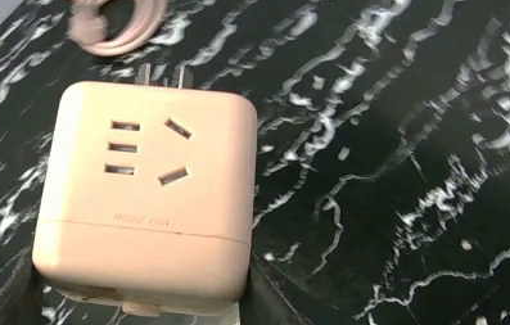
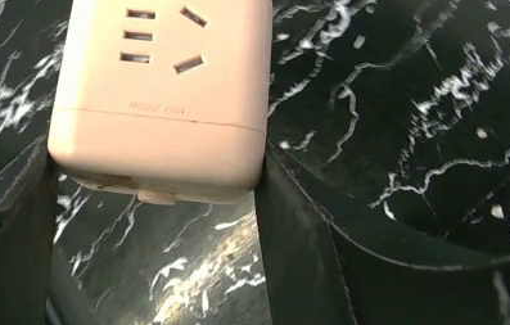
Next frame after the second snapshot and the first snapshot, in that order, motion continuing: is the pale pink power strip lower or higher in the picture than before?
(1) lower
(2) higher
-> 1
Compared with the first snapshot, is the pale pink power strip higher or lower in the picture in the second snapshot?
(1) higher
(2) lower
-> 1
